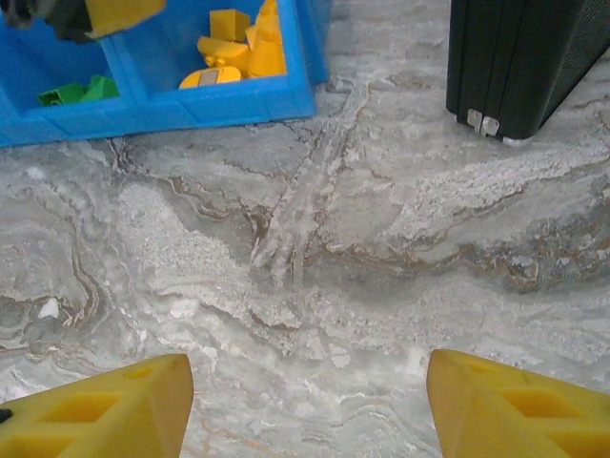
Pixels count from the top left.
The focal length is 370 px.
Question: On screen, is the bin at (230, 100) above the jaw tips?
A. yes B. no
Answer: A

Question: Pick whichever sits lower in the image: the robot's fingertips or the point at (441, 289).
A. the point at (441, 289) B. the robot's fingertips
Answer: B

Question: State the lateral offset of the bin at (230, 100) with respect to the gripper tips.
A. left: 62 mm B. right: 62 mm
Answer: A

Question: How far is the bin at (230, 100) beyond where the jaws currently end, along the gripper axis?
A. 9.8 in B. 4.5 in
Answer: A

